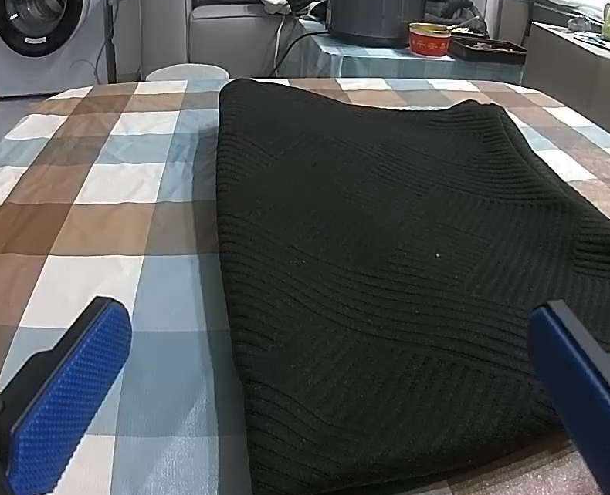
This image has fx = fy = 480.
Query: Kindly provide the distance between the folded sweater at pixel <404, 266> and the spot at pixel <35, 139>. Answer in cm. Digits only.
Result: 40.3
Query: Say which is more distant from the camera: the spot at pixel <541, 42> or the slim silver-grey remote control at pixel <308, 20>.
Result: no slim silver-grey remote control in view
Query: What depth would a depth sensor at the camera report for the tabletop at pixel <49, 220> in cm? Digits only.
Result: 32.9
